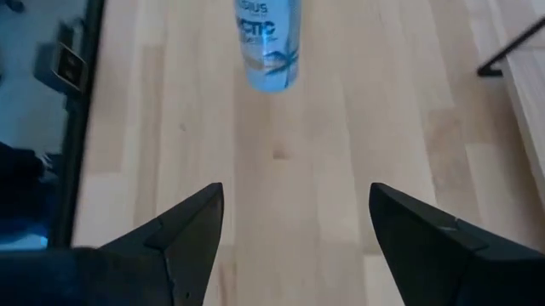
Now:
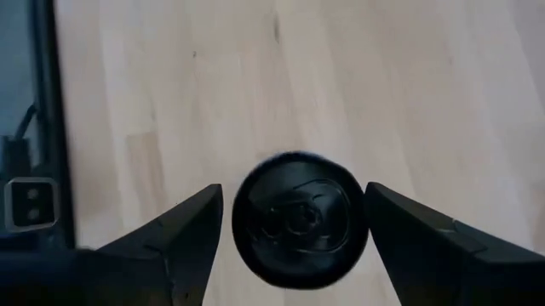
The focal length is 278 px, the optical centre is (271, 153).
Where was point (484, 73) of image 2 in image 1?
[403, 38]
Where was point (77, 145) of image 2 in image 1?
[107, 47]
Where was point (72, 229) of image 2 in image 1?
[89, 101]
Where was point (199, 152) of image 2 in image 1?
[193, 62]
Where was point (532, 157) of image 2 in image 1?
[430, 95]
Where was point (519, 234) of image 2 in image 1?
[416, 145]
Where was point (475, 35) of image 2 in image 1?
[400, 14]
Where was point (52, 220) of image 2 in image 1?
[79, 85]
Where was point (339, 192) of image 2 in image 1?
moved
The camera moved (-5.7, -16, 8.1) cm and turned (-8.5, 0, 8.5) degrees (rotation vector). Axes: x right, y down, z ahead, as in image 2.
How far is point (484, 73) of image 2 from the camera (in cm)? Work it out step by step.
Match in image 1: (403, 38)
Lens distortion: small
Without the rotation = (403, 38) rotated by (8.5, 0, -8.5) degrees = (391, -34)
Shift in y = -34 - 73 = -107 px
Pixels from centre = -34 - 153 = -187 px
Depth = (focal length * move down - pixels from centre * move ahead) / shift = (278 * (-16) - (-187) * 8.1) / (-107) = (-4448 - (-1514.7)) / (-107) = -2933.3 / (-107) = 27.4 cm
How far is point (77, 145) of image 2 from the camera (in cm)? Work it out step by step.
Match in image 1: (107, 47)
Lens distortion: small
Without the rotation = (107, 47) rotated by (8.5, 0, -8.5) degrees = (78, 25)
Shift in y = 25 - 145 = -120 px
Pixels from centre = 25 - 153 = -128 px
Depth = (focal length * move down - pixels from centre * move ahead) / shift = (278 * (-16) - (-128) * 8.1) / (-120) = (-4448 - (-1036.8)) / (-120) = -3411.2 / (-120) = 28.4 cm
